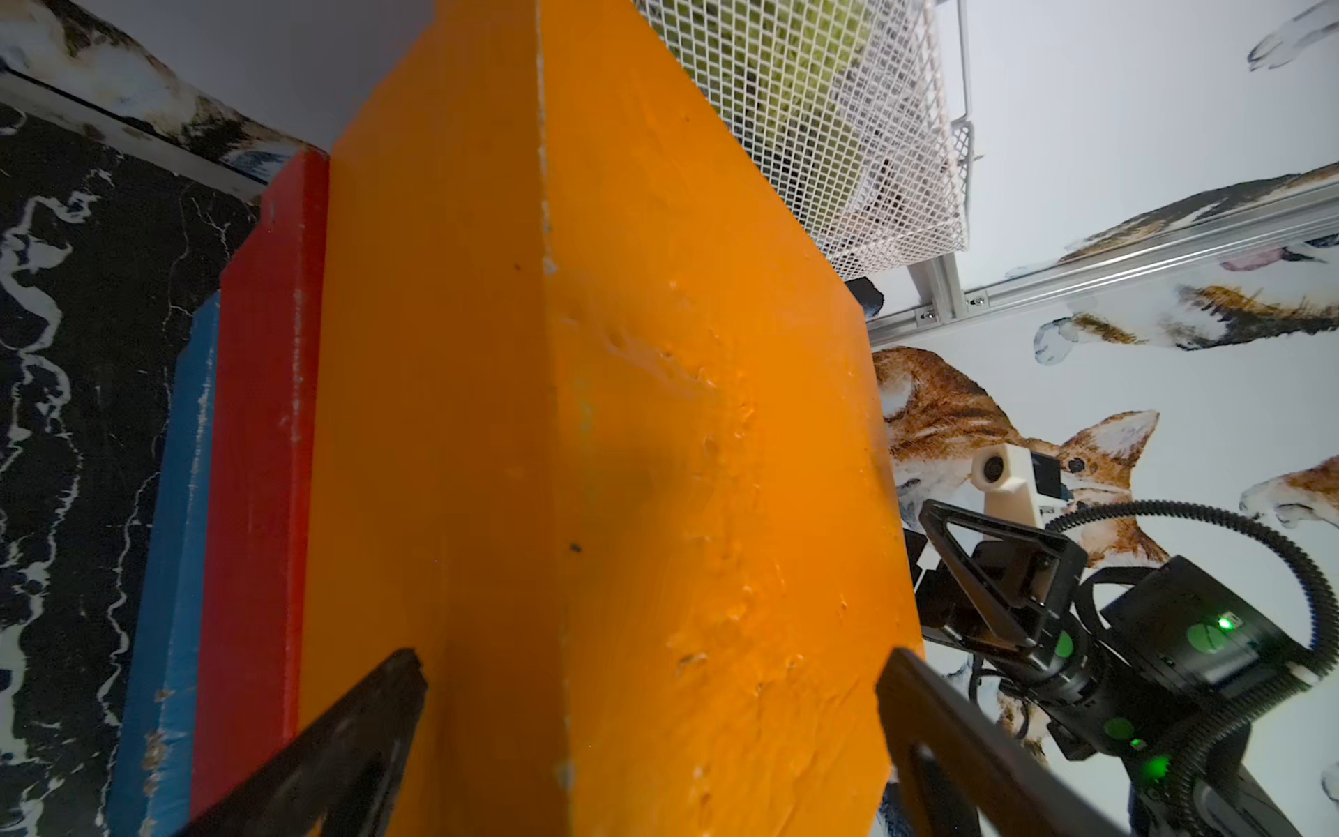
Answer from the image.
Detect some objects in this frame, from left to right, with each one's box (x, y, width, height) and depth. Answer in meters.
1. red block: [190, 151, 138, 664]; 0.156 m
2. white wire basket: [633, 0, 339, 279]; 0.193 m

